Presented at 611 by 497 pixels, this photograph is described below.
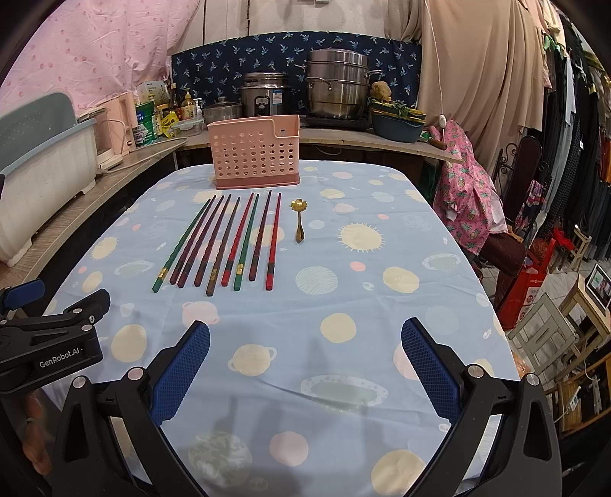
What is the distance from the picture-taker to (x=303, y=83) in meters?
1.05

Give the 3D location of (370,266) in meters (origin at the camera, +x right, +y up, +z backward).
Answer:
(0.081, -0.013, -0.294)

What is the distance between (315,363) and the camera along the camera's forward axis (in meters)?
0.20

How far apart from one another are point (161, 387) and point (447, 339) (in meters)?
0.25

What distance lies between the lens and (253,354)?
0.20 m

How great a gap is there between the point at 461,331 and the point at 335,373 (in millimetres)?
150

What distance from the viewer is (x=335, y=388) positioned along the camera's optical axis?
17.9 cm

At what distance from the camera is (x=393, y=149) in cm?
74.6

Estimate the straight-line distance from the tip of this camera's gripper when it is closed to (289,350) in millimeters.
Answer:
94

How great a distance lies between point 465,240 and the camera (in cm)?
90.1

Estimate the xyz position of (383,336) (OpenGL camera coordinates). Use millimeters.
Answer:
(75, -79, -217)

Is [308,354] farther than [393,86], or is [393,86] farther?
[393,86]

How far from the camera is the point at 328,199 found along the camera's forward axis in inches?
17.10

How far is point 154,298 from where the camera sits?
0.805 ft

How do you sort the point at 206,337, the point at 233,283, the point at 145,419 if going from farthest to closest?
the point at 233,283 → the point at 206,337 → the point at 145,419

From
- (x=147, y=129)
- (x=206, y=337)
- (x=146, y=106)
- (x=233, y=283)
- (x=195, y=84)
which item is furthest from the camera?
(x=195, y=84)

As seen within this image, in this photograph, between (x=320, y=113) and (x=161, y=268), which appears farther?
(x=320, y=113)

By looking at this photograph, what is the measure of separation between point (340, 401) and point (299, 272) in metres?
0.16

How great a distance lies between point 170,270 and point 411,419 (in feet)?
1.08

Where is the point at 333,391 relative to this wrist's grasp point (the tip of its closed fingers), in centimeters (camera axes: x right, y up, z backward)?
(2.1, -7.7, -4.7)

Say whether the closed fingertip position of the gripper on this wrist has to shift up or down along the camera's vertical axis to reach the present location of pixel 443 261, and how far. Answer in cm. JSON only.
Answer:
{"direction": "up", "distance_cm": 2.9}

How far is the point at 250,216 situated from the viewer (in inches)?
14.84

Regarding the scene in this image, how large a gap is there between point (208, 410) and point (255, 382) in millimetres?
51

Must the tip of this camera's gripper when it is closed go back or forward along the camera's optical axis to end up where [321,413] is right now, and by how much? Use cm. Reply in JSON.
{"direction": "forward", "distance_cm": 3.2}

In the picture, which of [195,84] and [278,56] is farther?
[195,84]

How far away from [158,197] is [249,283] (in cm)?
37.9

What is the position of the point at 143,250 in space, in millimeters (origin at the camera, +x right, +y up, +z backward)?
(-261, 9, -314)
